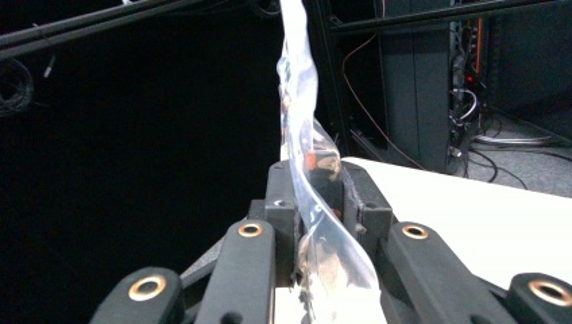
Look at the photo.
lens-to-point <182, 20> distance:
84 centimetres
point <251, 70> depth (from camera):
103 centimetres
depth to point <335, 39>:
117 centimetres
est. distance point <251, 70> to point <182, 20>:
27 centimetres
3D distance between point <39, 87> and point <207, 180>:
50 centimetres
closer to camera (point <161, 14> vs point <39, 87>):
Point <39, 87>
